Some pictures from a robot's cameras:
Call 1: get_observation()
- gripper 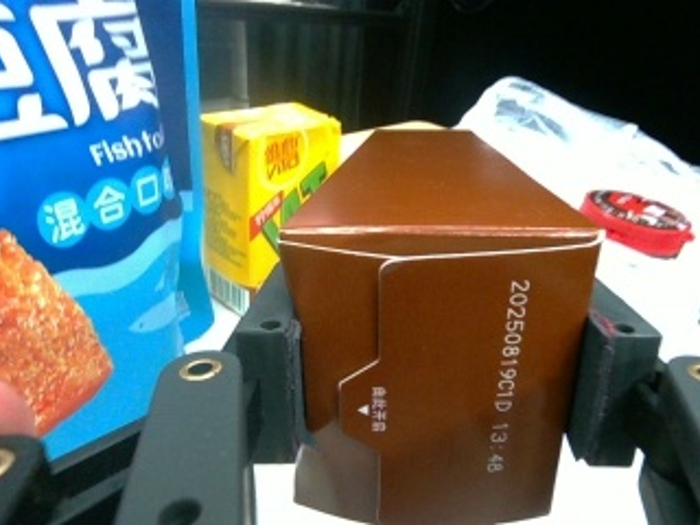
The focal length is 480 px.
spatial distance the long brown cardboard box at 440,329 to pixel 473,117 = 0.286 m
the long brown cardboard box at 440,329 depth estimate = 0.074 m
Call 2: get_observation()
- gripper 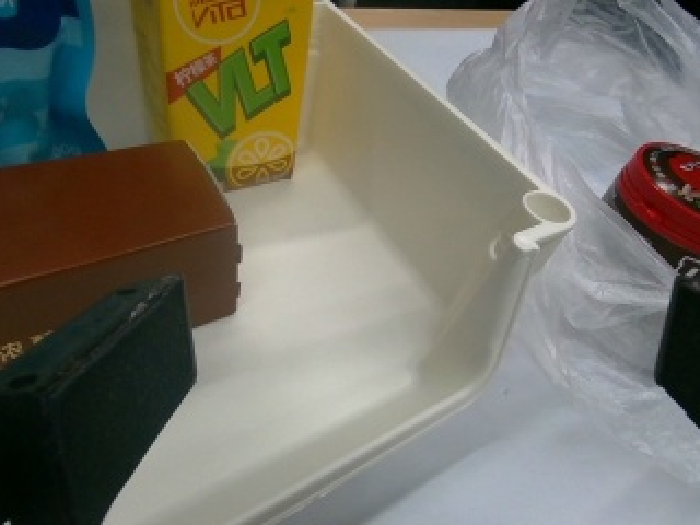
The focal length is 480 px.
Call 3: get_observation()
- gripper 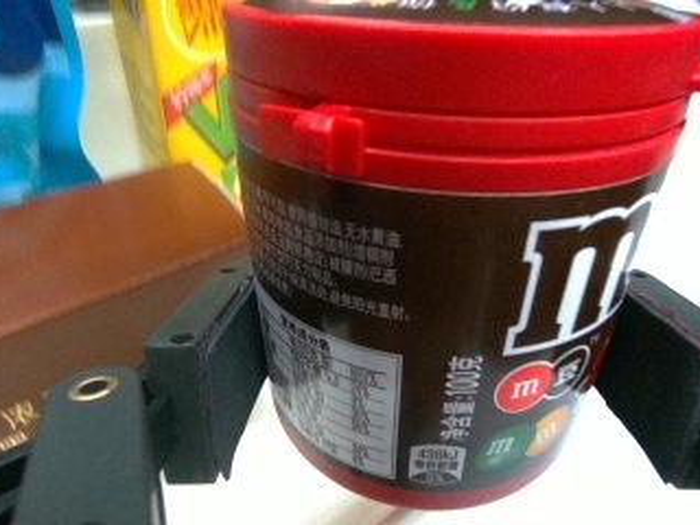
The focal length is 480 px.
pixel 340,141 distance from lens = 0.049 m
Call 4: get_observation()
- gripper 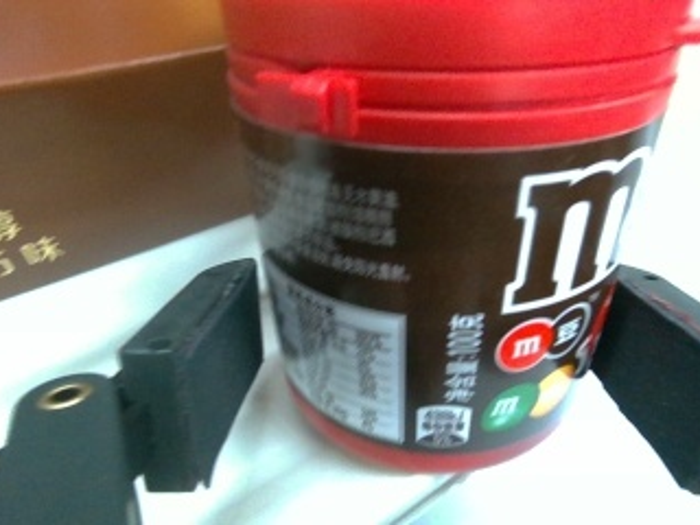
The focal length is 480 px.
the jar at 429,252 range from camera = 0.054 m
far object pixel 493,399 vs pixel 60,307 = pixel 60,307
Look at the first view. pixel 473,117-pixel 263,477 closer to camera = pixel 263,477
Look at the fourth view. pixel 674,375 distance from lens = 0.070 m
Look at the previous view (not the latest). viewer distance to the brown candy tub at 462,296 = 0.055 m
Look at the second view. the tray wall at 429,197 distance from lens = 0.208 m
